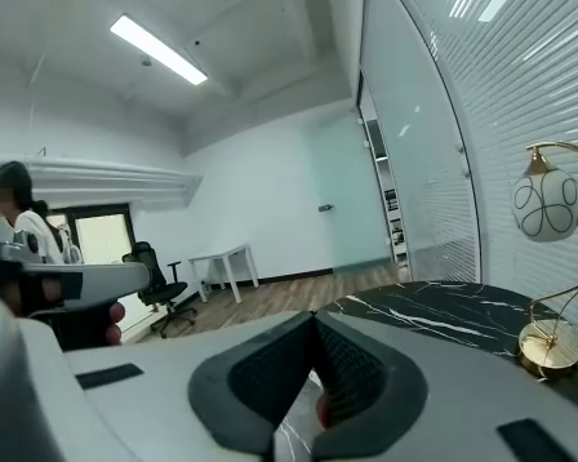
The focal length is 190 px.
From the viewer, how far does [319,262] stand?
285.4 centimetres

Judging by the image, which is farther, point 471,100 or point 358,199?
point 358,199

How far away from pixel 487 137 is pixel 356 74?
1810 millimetres

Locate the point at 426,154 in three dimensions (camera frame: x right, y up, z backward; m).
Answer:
(0.716, 0.404, -0.825)

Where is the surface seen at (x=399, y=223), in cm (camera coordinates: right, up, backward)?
(151.8, 8.5, -242.6)

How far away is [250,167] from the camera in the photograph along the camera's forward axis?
292.2cm

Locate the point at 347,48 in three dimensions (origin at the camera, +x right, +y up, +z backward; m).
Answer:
(0.563, 1.953, -1.522)

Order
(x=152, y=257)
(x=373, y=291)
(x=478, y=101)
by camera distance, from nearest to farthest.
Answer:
1. (x=478, y=101)
2. (x=373, y=291)
3. (x=152, y=257)

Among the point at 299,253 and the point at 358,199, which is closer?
the point at 358,199

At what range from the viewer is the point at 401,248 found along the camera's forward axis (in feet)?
8.129

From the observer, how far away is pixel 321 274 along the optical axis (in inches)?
113.53

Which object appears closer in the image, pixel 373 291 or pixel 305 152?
pixel 373 291

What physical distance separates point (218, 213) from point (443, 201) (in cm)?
314.7

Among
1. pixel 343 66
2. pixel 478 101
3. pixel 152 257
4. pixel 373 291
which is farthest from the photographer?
pixel 152 257

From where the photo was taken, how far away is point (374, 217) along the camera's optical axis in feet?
8.168

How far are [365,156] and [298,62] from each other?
1853mm

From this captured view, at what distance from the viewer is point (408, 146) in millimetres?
1031

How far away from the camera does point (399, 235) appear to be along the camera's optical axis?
2459 mm

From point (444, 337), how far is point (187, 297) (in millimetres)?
3594

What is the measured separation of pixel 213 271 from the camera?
11.475 feet

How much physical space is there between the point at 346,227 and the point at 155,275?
2.756 m

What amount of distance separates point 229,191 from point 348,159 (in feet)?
6.347

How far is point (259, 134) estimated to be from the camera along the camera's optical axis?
279.2 centimetres
